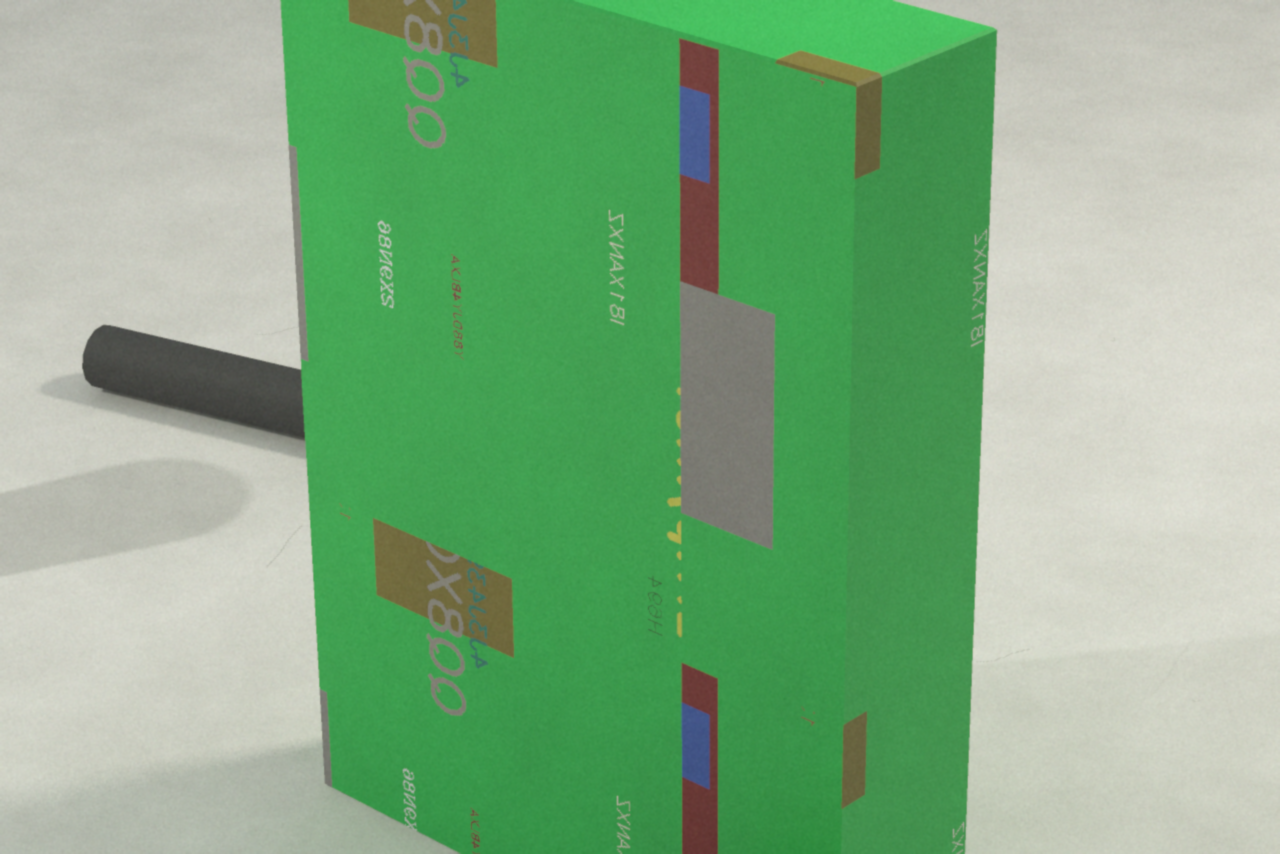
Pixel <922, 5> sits 172.7 centimeters from the camera.
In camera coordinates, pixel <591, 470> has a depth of 91.5 centimeters.
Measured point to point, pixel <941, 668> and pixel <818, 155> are 16.2 centimeters apart.
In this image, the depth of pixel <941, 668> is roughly 90.7 centimeters.
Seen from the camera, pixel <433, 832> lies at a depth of 101.9 centimeters.
